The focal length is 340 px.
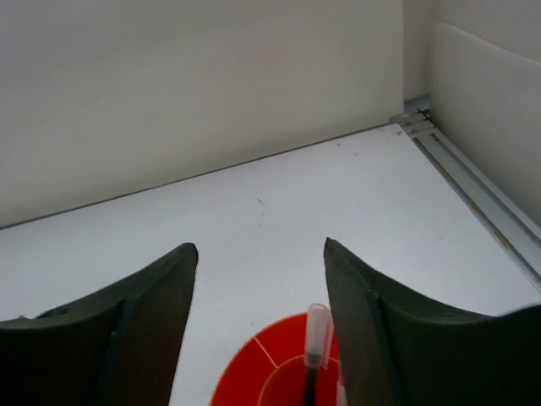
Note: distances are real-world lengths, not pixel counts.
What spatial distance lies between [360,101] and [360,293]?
21.79 inches

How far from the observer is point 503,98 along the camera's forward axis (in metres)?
0.412

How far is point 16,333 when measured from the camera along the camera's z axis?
4.6 cm

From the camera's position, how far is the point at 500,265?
0.344 meters

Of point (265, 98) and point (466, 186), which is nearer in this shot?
point (466, 186)

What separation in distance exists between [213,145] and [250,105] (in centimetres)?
10.2

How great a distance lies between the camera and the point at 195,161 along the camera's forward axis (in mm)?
630

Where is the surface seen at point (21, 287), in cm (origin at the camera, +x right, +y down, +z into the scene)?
(-39.0, 12.7, 51.4)

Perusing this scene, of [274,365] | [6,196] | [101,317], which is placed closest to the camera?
[101,317]

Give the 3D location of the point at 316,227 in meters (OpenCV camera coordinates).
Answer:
(0.060, 0.029, 0.452)

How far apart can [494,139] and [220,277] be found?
0.411 metres

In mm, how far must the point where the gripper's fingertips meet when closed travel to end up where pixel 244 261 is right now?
294

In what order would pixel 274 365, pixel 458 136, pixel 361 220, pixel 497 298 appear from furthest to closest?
pixel 458 136
pixel 361 220
pixel 497 298
pixel 274 365

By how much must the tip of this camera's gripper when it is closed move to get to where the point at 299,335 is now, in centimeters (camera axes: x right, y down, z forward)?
(2.6, 8.0, 10.6)

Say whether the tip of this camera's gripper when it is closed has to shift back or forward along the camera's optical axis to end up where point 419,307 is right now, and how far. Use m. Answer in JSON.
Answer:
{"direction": "back", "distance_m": 0.074}

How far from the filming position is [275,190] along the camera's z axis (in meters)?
0.533

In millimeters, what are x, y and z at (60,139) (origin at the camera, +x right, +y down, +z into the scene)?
(-371, -115, 580)

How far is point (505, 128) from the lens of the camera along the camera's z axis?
0.421 metres

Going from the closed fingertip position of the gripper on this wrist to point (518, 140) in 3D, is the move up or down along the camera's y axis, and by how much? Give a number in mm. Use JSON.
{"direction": "up", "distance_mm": 98}

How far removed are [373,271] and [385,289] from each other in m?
0.016

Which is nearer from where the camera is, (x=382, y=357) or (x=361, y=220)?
(x=382, y=357)

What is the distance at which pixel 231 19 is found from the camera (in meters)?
0.486

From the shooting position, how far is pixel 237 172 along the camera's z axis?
602 mm

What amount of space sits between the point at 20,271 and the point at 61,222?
0.376 ft

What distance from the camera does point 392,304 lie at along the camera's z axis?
0.077m

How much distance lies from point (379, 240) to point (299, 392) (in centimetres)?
24.1

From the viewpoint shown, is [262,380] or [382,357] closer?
[382,357]
